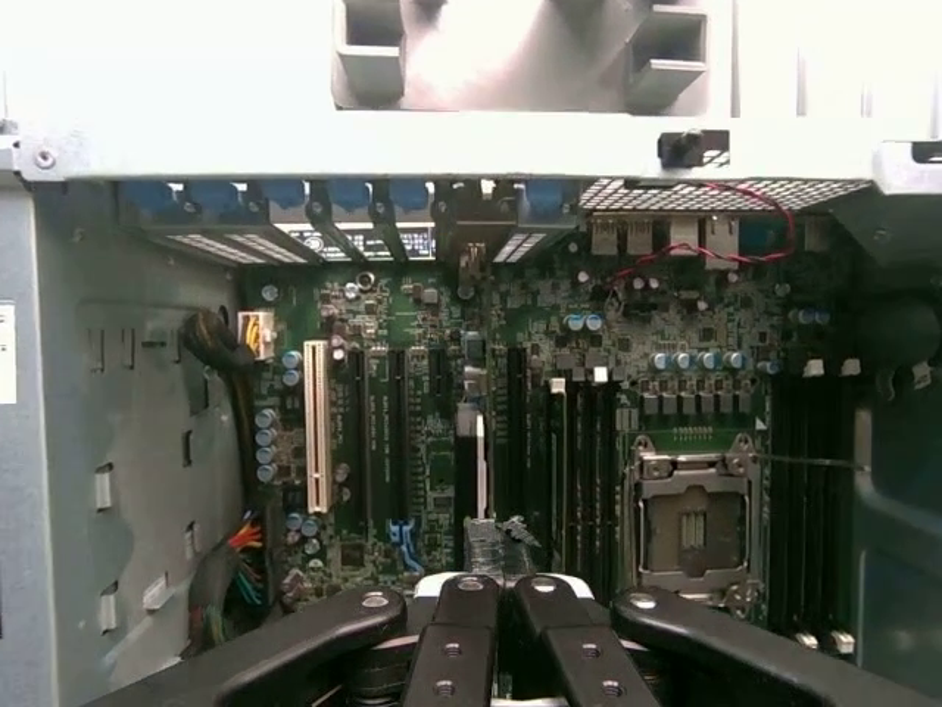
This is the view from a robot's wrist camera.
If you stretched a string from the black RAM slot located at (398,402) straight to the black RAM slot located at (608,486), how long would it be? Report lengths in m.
0.119 m.

